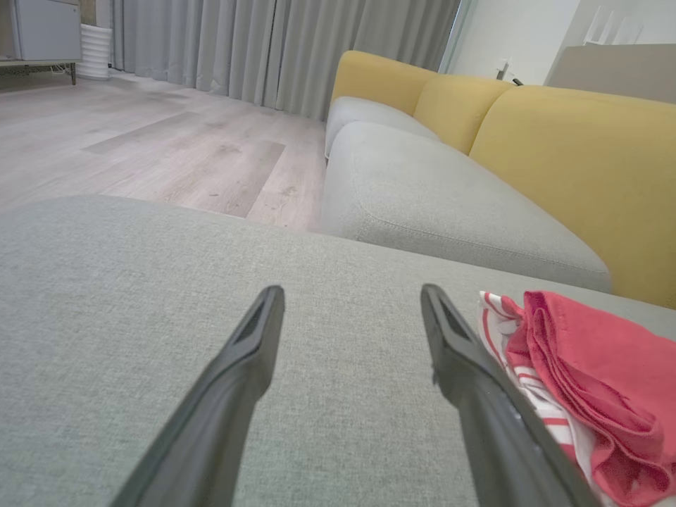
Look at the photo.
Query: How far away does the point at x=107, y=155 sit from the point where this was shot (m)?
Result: 1.40 meters
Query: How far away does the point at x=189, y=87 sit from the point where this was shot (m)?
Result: 3.32 meters
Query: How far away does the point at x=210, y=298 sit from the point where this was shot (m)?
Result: 0.24 meters
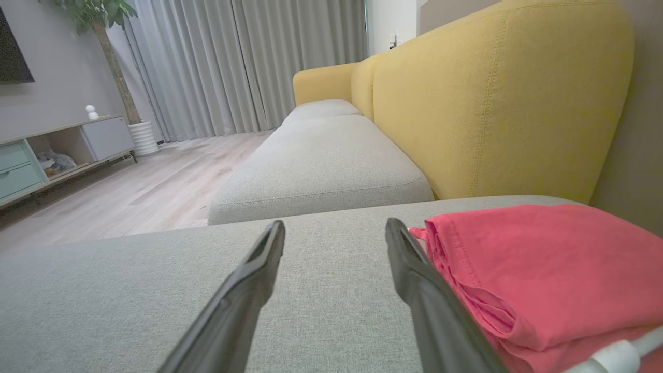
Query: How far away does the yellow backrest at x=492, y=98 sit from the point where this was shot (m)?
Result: 0.45 meters
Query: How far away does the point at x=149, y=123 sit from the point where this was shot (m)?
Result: 2.84 meters
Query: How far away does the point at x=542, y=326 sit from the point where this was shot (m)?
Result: 0.15 meters
